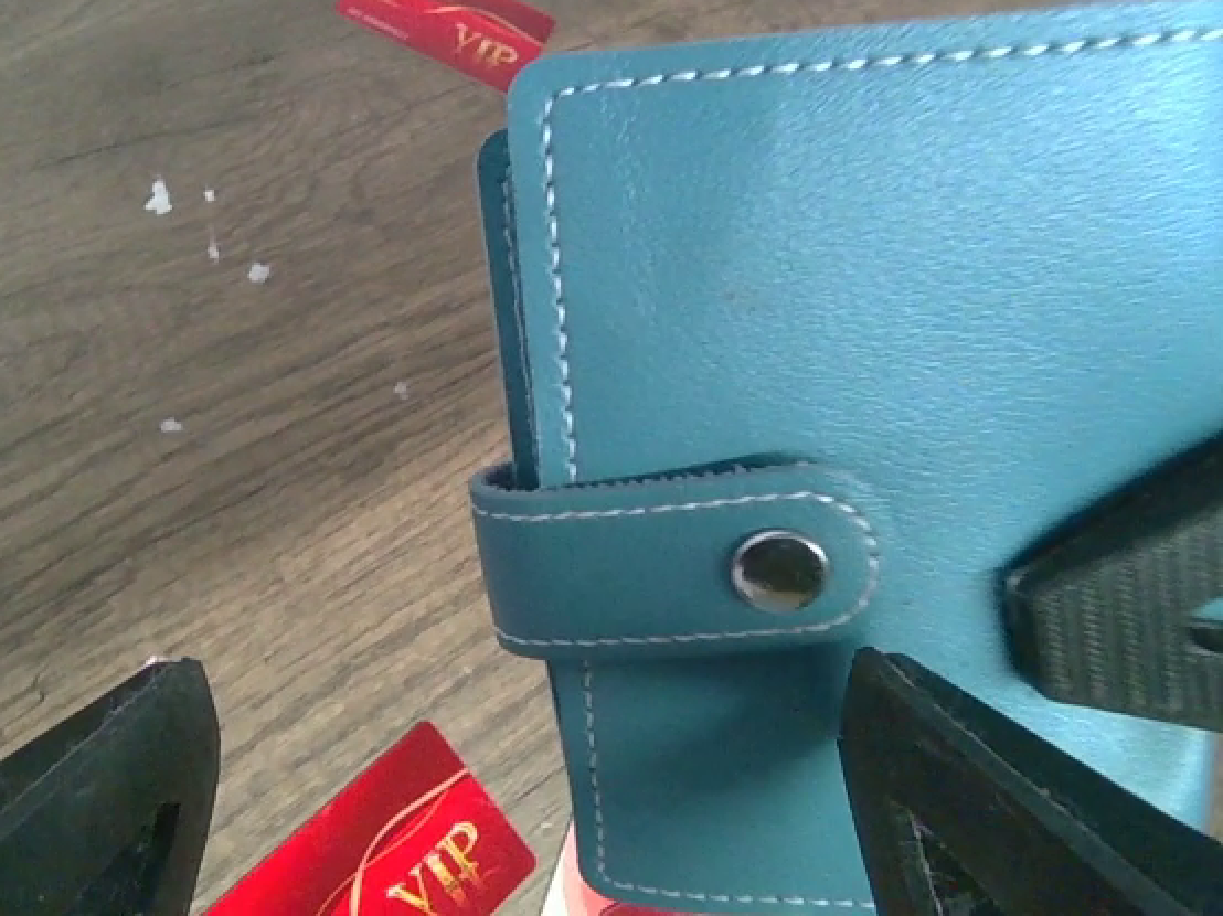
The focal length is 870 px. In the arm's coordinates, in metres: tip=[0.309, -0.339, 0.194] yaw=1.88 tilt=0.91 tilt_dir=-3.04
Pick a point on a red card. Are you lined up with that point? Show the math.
Red card: pixel (420, 1)
Spot straight below the gripper: (375, 768)
Offset right in the image ≈ -0.002 m
Offset up in the image ≈ 0.306 m
Image right, in the arm's axes = (cos(yaw), sin(yaw)) = (cos(1.88), sin(1.88)) = (-0.304, 0.953)
Image up, in the arm's axes = (-sin(yaw), cos(yaw)) = (-0.953, -0.304)
Move = offset right × image right + offset up × image up = -0.002 × (-0.304, 0.953) + 0.306 × (-0.953, -0.304) = (-0.291, -0.095) m
Goal = tip + move = (0.309, -0.339) + (-0.291, -0.095) = (0.018, -0.434) m
Length of the move = √((-0.291)² + (-0.095)²) = 0.306 m
Lined up (within 0.02 m)? 0.306 ≥ 0.02, so no
